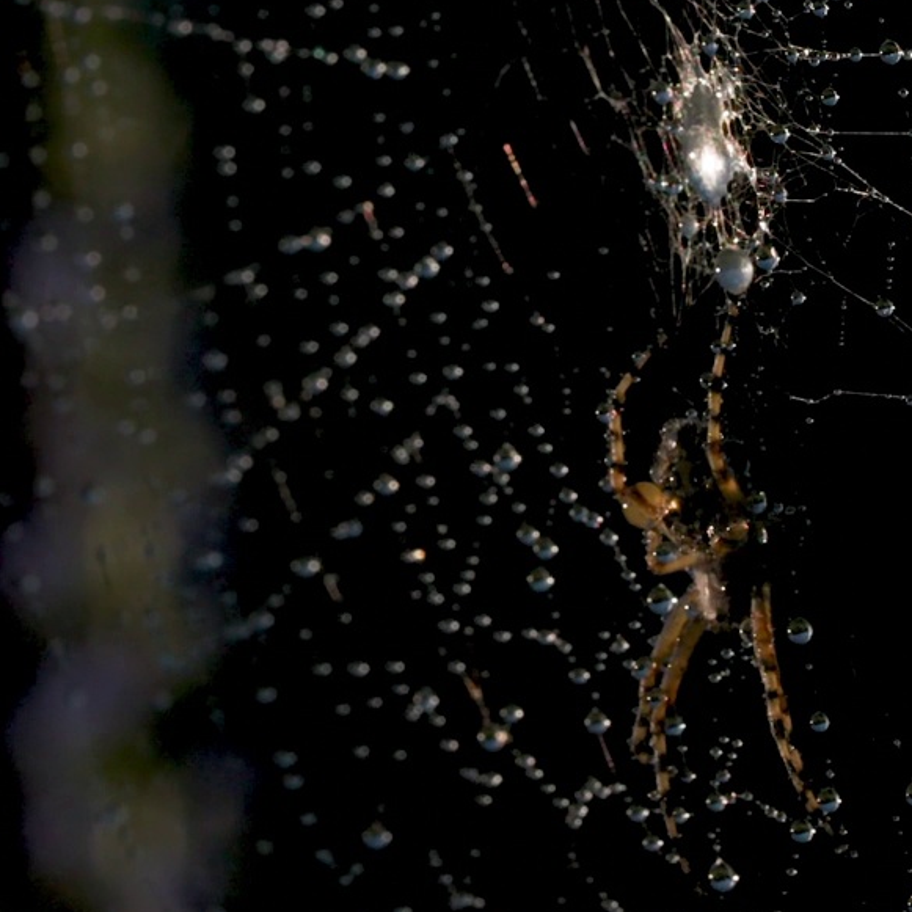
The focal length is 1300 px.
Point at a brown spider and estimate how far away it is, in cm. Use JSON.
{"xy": [699, 554], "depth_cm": 7.3}
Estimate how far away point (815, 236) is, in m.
0.075
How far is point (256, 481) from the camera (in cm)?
9.6
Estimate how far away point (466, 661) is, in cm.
9.3
